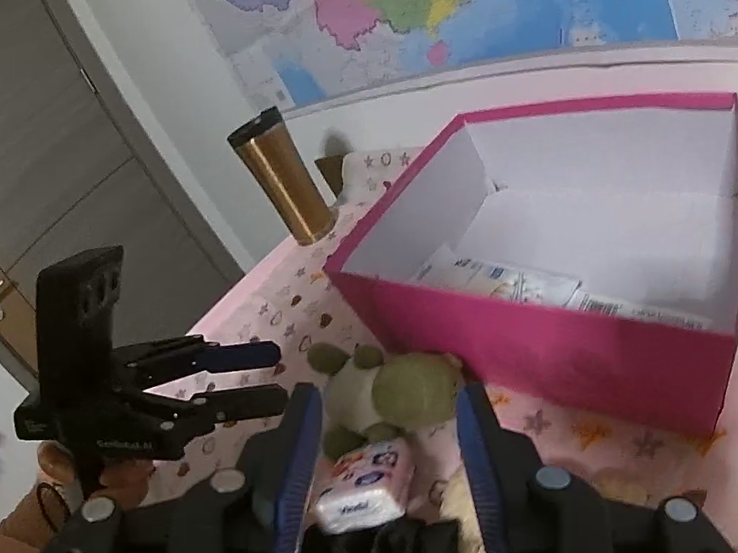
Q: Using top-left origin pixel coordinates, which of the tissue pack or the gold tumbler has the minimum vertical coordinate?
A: the gold tumbler
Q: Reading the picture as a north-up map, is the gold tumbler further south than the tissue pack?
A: no
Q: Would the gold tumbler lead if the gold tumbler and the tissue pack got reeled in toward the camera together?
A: no
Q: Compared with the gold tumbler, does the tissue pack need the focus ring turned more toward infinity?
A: no
